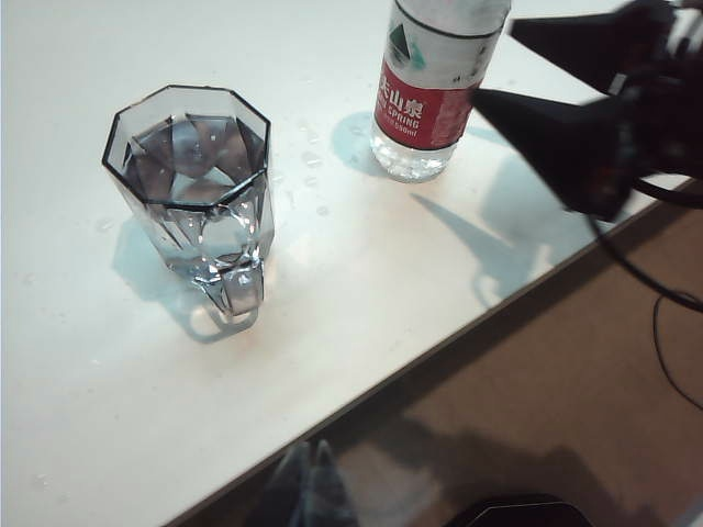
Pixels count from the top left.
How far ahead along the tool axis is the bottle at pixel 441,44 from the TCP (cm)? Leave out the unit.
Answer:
24.3
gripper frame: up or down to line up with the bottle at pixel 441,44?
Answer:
up
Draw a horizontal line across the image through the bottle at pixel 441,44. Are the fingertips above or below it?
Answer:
below
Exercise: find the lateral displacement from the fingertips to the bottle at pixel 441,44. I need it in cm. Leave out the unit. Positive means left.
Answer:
-5.2
